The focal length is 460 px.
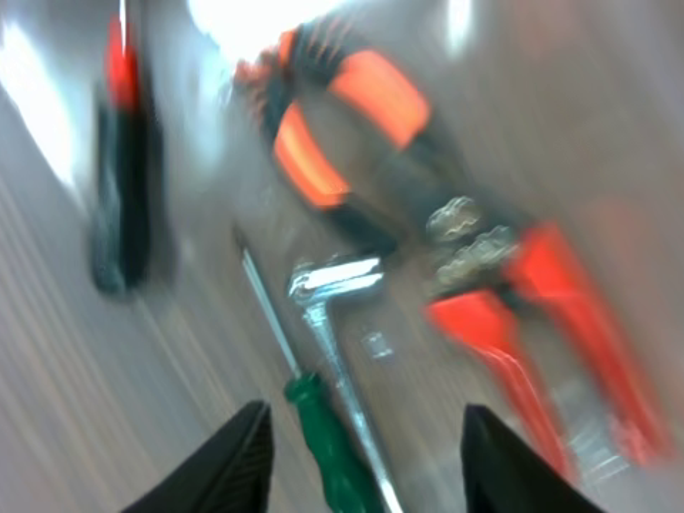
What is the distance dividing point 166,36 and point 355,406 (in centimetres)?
16.7

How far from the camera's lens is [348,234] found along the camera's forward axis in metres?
0.181

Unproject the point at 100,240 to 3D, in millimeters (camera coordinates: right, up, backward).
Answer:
(-89, 6, -176)

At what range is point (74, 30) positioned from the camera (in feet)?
0.626

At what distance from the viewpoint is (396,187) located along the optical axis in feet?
0.556

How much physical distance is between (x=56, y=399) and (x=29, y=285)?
51mm

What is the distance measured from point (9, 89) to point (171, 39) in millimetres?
72

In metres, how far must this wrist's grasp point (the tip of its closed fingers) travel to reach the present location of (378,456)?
0.107

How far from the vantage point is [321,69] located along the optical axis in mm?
166

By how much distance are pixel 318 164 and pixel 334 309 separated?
5.8cm

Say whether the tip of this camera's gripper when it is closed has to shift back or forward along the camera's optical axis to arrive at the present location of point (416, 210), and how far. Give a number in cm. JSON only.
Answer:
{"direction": "forward", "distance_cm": 7.1}

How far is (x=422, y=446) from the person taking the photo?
0.187 metres

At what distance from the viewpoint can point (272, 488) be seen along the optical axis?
0.196m

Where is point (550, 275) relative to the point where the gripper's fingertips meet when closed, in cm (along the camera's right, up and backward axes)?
(6.7, 2.8, -6.1)

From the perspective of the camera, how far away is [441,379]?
0.184 metres

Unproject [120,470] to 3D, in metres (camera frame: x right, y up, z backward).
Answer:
(-0.096, -0.093, -0.205)

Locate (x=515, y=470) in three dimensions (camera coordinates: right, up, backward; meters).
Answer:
(0.025, -0.030, -0.064)

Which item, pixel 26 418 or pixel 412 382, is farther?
pixel 26 418

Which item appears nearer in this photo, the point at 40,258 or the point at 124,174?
the point at 124,174

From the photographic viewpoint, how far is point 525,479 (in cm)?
6.2

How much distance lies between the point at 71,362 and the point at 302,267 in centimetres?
10.9

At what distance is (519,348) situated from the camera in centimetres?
16.7

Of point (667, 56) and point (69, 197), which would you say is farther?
point (69, 197)

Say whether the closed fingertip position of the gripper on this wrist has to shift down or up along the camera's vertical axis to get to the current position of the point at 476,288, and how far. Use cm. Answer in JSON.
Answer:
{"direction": "up", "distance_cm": 2.3}

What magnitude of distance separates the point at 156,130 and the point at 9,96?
0.065 metres
